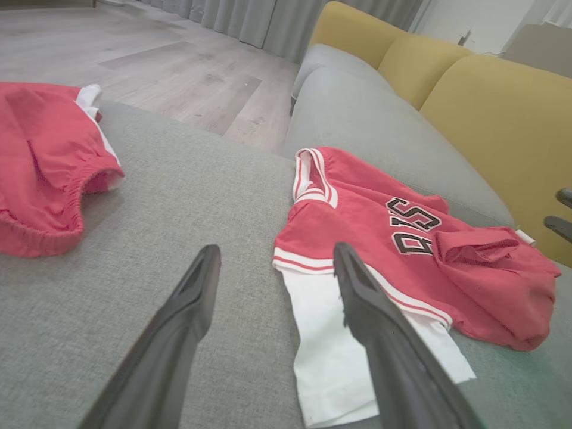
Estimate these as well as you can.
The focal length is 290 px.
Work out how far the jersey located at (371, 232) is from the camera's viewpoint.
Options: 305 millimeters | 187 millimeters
305 millimeters
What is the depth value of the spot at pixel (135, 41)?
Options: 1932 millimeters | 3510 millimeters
1932 millimeters
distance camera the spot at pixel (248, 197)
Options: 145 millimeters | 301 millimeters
301 millimeters
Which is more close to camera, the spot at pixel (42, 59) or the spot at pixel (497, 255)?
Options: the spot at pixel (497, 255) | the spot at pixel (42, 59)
the spot at pixel (497, 255)
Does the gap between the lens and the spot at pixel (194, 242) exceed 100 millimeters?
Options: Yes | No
Yes
